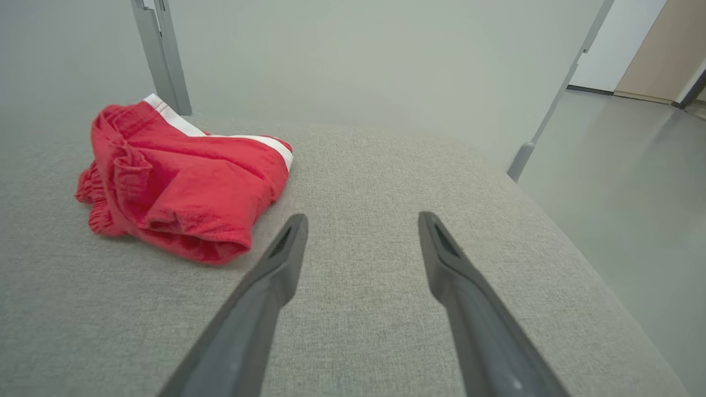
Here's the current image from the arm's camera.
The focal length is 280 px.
**Figure out whether point 264,327 or point 342,157 is nearer the camera.**
Point 264,327

**More than 60cm between the camera and point 43,155?**
Nope

**How far from the camera would you say point 254,54 is? Round it.**
About 63cm

**Length of the straight line joining point 163,123 and point 264,327? Round it.**
About 27cm

